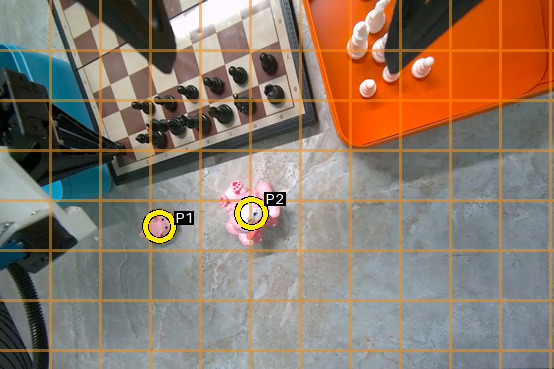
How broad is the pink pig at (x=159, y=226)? I'd estimate 1.3 inches.
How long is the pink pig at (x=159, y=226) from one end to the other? I make the pink pig at (x=159, y=226) about 1.8 inches.
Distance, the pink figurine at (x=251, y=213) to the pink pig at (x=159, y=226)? About 5.5 inches apart.
